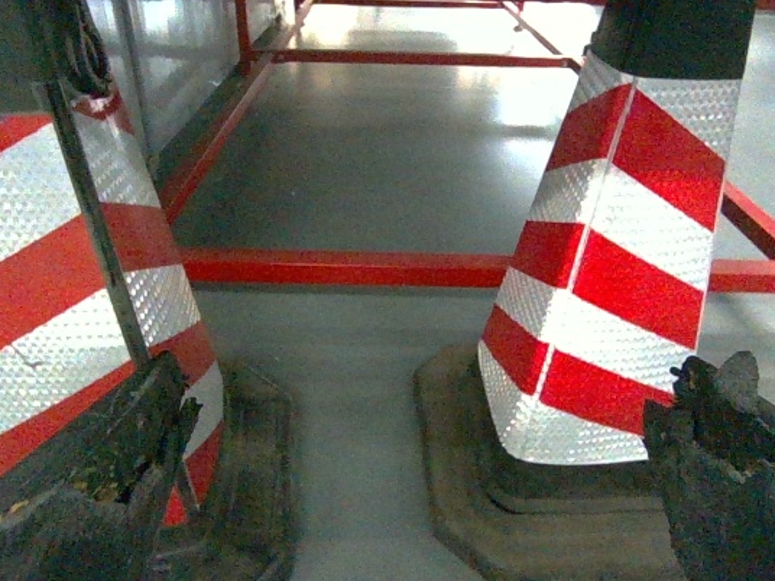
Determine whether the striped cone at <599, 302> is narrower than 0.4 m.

yes

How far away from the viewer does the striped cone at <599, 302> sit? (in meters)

That's 0.557 m.

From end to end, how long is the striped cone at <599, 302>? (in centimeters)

40.9 cm or so.

